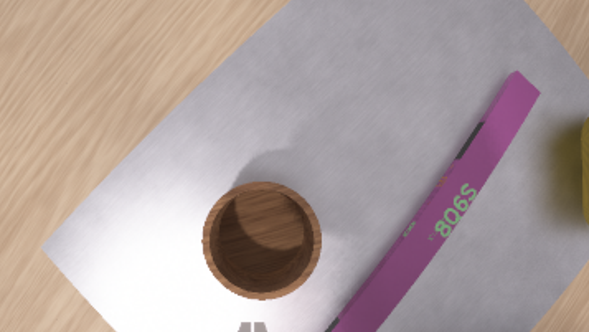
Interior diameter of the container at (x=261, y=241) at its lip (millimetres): 61 mm
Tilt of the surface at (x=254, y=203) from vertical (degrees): 90 degrees
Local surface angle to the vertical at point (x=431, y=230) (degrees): 90 degrees
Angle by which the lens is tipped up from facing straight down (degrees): 4 degrees
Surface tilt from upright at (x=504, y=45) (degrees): 90 degrees
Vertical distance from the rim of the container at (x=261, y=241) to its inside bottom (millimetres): 59 mm
